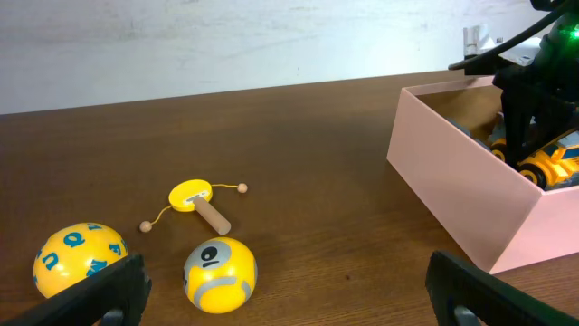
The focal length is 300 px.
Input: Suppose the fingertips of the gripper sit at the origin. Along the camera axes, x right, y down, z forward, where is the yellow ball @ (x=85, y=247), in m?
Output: [-0.157, 0.031, 0.128]
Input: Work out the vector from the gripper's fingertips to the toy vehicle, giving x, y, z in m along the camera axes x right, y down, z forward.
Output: [0.251, -0.030, 0.185]
